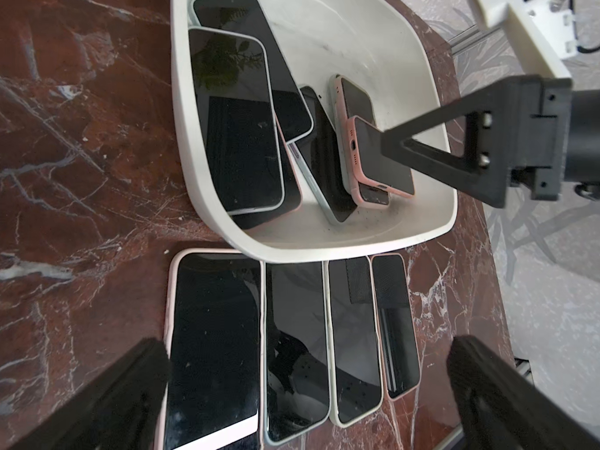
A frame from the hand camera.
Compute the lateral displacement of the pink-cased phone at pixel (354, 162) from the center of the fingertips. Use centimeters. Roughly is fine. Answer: right by 5cm
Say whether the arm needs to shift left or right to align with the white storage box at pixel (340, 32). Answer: right
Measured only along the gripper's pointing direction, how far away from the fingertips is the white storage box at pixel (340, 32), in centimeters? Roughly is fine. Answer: 38cm
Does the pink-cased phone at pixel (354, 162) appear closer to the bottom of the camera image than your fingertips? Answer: no
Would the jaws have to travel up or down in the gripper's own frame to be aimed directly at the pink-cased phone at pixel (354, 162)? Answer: down
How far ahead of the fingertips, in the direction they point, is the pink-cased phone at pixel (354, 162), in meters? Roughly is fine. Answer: 0.23m
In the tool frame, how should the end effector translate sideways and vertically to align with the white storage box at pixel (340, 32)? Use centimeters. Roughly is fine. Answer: right by 4cm; up by 8cm
